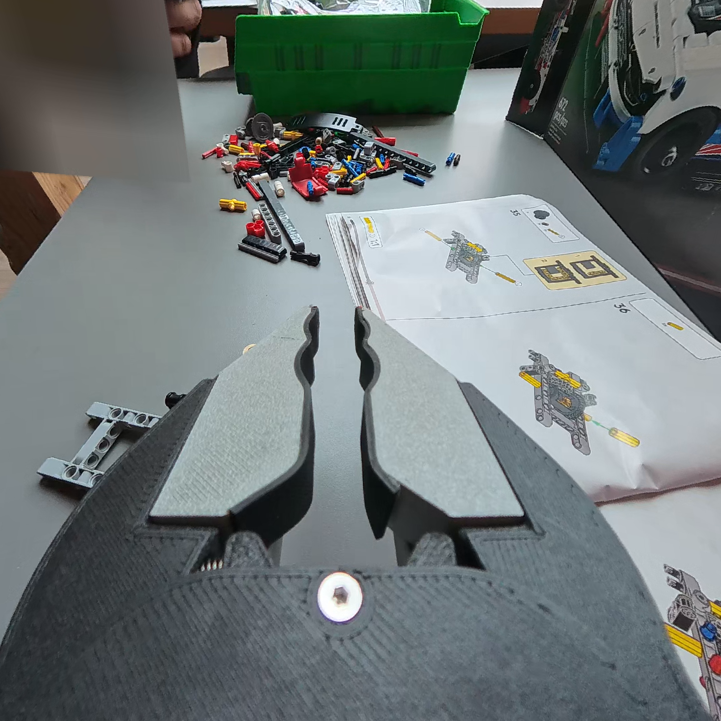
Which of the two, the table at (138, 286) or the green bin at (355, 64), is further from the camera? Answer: The green bin
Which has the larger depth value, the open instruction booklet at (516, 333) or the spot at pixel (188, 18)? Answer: The spot at pixel (188, 18)
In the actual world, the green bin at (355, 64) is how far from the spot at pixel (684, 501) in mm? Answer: 511 millimeters
